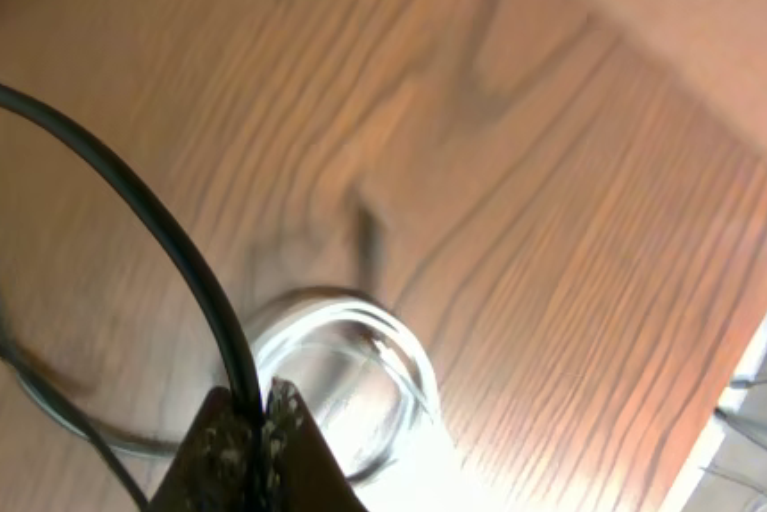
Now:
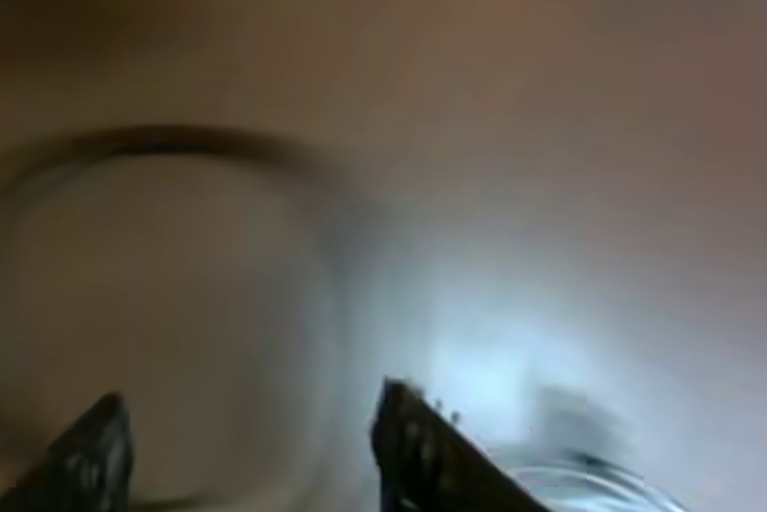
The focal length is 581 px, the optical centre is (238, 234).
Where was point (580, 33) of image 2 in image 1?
[424, 137]
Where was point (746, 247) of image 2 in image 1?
[518, 286]
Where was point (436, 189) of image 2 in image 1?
[335, 230]
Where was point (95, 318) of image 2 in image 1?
[67, 314]
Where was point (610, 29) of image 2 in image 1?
[441, 137]
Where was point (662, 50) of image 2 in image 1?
[469, 155]
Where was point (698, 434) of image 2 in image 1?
[497, 421]
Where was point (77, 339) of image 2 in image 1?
[47, 332]
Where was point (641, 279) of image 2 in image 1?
[461, 304]
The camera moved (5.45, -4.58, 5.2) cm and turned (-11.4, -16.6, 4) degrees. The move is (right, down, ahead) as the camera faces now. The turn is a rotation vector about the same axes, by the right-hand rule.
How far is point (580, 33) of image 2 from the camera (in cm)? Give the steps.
Match in image 1: (424, 137)
Lens distortion: small
With the camera's turn undone = (424, 137) rotated by (11.4, 16.6, -4) degrees = (642, -37)
Parallax in y = -37 − 33 = -70 px
Pixels from centre = -37 − 234 = -271 px
Depth = (focal length × move down − pixels from centre × move ahead) / parallax = (581 × (-4.58) − (-271) × 5.2) / (-70) = (-2660.98 − (-1409.2)) / (-70) = -1251.78 / (-70) = 17.9 cm
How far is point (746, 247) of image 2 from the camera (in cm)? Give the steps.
Match in image 1: (518, 286)
Lens distortion: small
With the camera's turn undone = (518, 286) rotated by (11.4, 16.6, -4) degrees = (770, 137)
Parallax in y = 137 − 247 = -110 px
Pixels from centre = 137 − 234 = -97 px
Depth = (focal length × move down − pixels from centre × move ahead) / parallax = (581 × (-4.58) − (-97) × 5.2) / (-110) = (-2660.98 − (-504.4)) / (-110) = -2156.58 / (-110) = 19.6 cm
